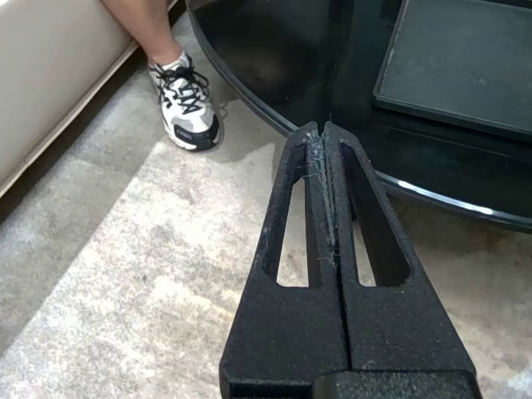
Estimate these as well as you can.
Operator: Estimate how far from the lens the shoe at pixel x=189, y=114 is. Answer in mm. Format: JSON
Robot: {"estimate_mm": 995}
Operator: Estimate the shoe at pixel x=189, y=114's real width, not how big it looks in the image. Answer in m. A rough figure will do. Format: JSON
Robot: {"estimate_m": 0.10}
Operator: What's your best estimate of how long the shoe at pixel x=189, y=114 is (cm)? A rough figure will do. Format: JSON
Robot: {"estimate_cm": 19}
